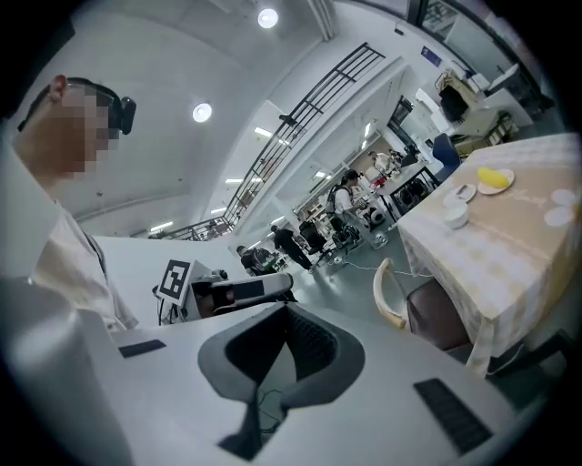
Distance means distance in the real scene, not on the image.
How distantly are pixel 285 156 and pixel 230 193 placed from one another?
16.074 ft

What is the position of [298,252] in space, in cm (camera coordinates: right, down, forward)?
(28.7, 40.1, 339.4)

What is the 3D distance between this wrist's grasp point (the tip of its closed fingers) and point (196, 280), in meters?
0.119

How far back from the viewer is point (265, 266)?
231.8cm

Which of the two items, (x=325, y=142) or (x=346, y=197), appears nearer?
(x=346, y=197)

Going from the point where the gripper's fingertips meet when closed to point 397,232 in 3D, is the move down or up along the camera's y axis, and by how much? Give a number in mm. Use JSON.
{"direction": "up", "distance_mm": 118}

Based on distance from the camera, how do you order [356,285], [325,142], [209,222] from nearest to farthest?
[356,285], [325,142], [209,222]

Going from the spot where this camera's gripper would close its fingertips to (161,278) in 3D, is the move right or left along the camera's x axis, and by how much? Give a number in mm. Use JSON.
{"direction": "left", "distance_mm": 179}

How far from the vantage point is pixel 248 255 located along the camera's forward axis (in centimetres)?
235.3

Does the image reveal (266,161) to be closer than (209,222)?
Yes

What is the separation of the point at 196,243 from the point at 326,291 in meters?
2.803

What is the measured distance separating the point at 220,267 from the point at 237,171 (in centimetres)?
535.4

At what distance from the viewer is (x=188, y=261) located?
0.162 metres

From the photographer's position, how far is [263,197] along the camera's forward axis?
4.137 meters

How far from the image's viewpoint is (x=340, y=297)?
5.704 ft

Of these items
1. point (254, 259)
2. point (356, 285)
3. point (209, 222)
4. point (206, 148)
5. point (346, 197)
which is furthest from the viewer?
point (209, 222)

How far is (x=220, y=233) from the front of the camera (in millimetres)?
5206

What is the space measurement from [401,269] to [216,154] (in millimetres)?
6187

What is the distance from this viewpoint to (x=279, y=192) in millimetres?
4174

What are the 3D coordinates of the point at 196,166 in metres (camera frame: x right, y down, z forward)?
(-3.416, -2.670, 4.337)

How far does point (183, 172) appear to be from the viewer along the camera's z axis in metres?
4.154

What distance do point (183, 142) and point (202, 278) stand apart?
5400 mm

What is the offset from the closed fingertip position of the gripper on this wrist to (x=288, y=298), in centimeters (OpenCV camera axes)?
(3.8, 116.5, 244.2)

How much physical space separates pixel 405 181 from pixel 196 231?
6109mm

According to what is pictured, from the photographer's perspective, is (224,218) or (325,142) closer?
(325,142)

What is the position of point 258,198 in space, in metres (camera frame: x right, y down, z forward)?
(-0.893, -1.181, 4.186)

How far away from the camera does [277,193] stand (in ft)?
13.520
